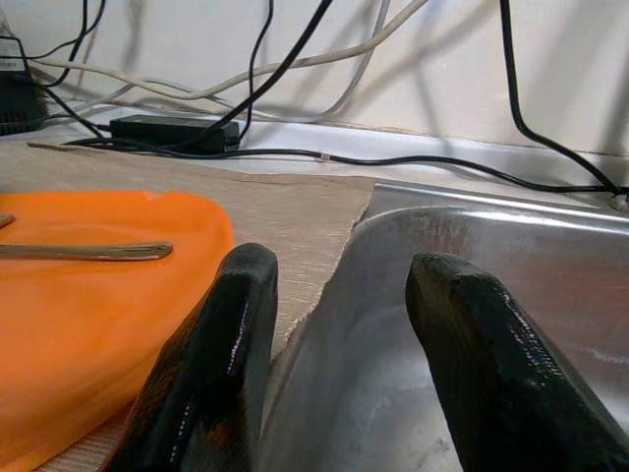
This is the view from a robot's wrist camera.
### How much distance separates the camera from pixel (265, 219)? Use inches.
about 9.9 inches

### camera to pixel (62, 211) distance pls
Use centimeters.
about 23.4 centimeters

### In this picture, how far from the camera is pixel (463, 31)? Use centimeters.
about 37.9 centimeters

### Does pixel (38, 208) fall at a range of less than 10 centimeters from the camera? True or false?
false

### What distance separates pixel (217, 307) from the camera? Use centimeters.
about 7.1 centimeters

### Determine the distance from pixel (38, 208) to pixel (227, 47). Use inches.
about 11.5 inches

